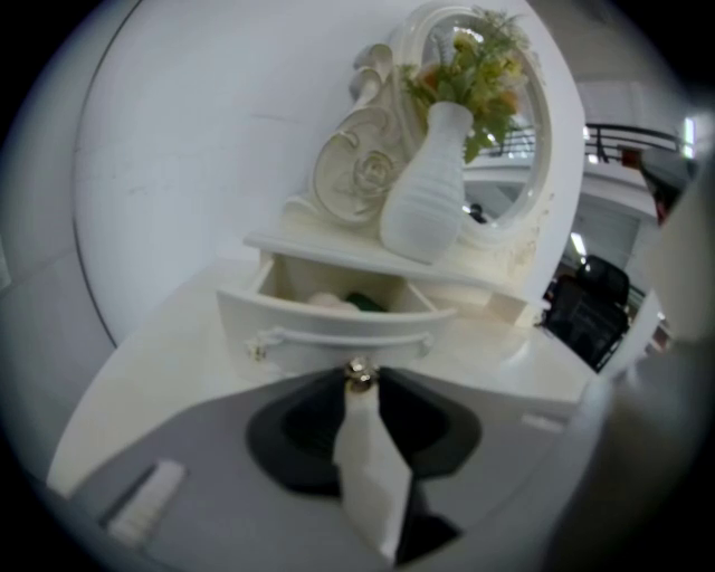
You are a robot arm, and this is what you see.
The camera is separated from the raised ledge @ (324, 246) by 15 centimeters.
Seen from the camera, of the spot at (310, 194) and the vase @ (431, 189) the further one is the spot at (310, 194).
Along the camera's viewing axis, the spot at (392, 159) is 21 centimeters out.
